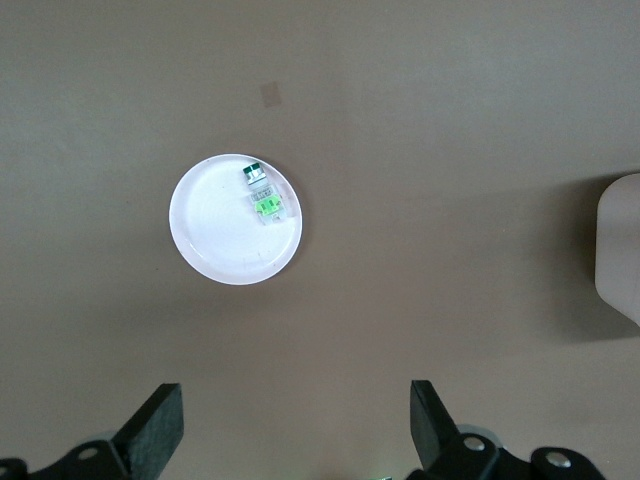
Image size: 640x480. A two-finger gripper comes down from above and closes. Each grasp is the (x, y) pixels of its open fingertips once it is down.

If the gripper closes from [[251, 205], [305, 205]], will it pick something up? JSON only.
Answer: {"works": true}

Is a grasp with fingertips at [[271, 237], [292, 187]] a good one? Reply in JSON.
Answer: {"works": false, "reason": "too_narrow"}

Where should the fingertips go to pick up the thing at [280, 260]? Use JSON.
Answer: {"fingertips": [[251, 207], [306, 210]]}

